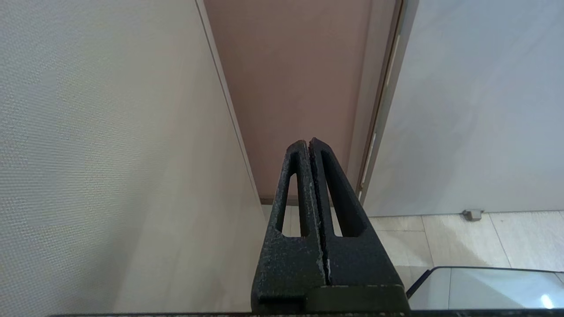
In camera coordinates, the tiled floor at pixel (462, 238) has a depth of 75.8 cm.
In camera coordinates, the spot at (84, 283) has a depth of 19.0 cm.
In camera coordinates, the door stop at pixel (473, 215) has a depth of 77.3 cm.
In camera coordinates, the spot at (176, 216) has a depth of 29.6 cm.
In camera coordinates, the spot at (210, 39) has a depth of 41.1 cm.
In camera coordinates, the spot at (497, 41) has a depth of 41.4 cm.
